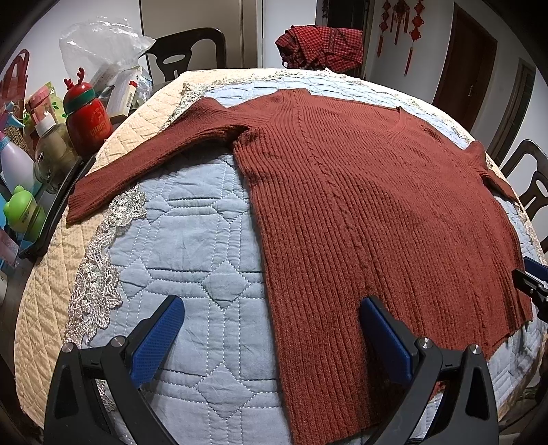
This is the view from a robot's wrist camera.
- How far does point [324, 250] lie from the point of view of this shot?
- 13.3 cm
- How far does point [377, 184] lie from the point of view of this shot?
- 16.6 cm
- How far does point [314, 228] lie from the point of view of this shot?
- 14.2 cm
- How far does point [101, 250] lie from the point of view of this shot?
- 13.4 cm
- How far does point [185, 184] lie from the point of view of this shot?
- 17.7 cm
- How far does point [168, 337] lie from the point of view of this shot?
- 9.1 cm
